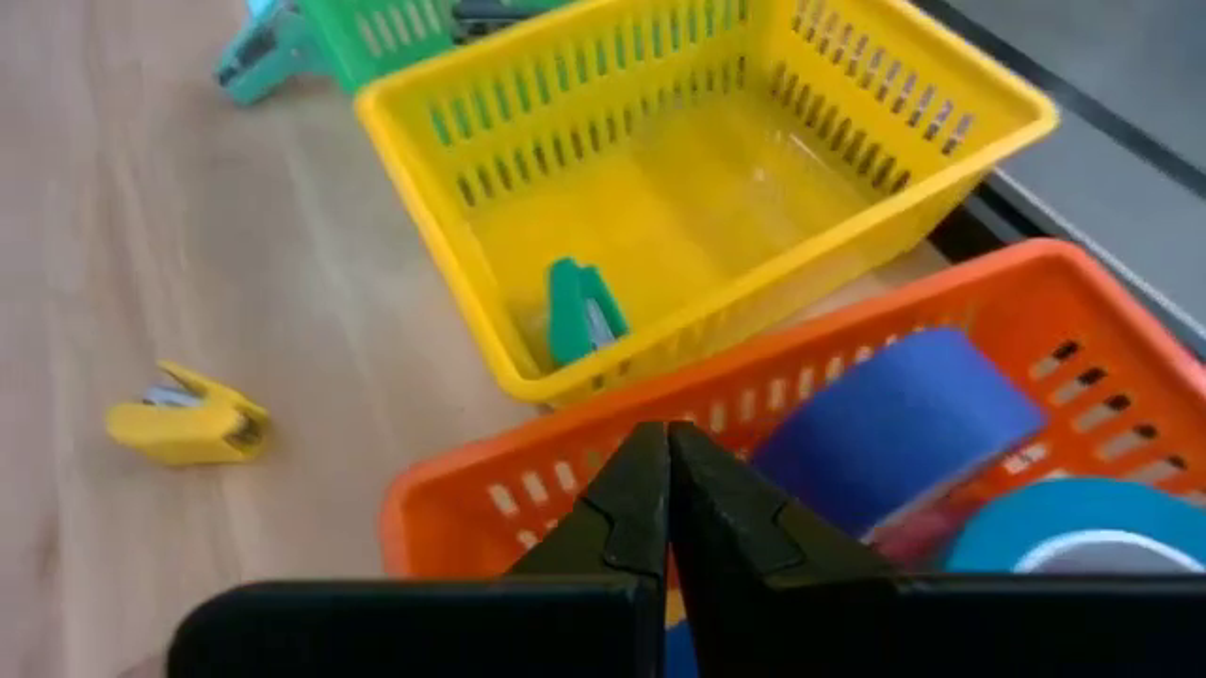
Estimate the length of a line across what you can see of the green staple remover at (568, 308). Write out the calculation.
Actual span ~ 2.1 cm
Edge pixels: (546, 320), (608, 288)
Apparent span = sqrt((608 - 546)**2 + (320 - 288)**2) = 70 px
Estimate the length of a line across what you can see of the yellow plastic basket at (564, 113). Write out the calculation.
Actual span ~ 15.3 cm
Edge pixels: (436, 260), (972, 46)
Apparent span = sqrt((972 - 436)**2 + (260 - 46)**2) = 577 px
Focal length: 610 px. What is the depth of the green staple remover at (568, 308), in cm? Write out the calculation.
Distance from the camera = focal length * actual span / apparent span = 610 * 2.1 / 70 = 18.3 cm
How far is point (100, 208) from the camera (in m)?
0.24
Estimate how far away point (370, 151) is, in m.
0.25
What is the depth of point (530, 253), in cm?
21.1
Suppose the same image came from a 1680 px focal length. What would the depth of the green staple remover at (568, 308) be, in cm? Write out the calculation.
Distance from the camera = focal length * actual span / apparent span = 1680 * 2.1 / 70 = 50.4 cm
